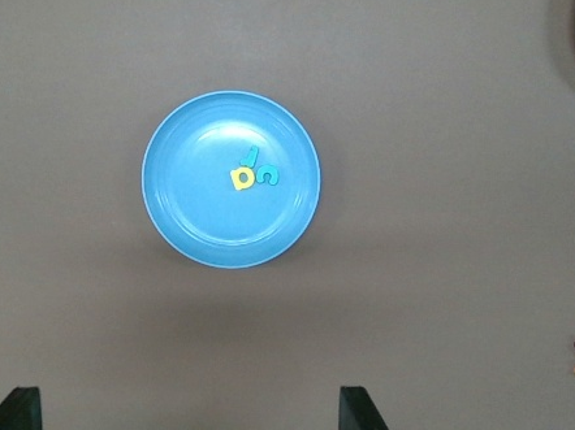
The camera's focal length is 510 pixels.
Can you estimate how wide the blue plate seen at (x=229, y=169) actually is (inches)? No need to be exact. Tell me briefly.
The physical width of the blue plate seen at (x=229, y=169) comes out to 8 inches.
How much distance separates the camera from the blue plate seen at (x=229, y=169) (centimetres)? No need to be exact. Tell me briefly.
Looking through the camera, the blue plate seen at (x=229, y=169) is about 57 centimetres away.
